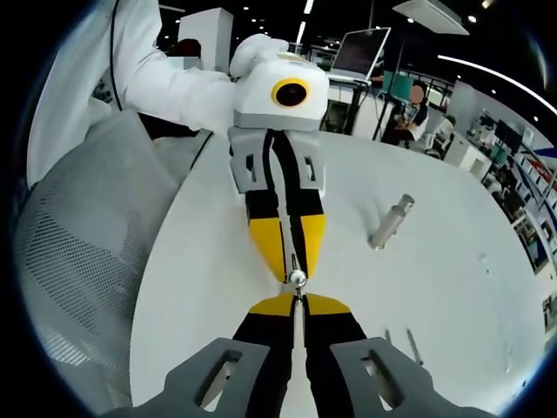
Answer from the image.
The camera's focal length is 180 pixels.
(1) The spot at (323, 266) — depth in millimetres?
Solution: 202 millimetres
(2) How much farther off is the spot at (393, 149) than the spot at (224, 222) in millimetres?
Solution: 272 millimetres
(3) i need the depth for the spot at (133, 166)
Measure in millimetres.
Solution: 191 millimetres
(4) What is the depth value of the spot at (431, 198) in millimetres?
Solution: 337 millimetres
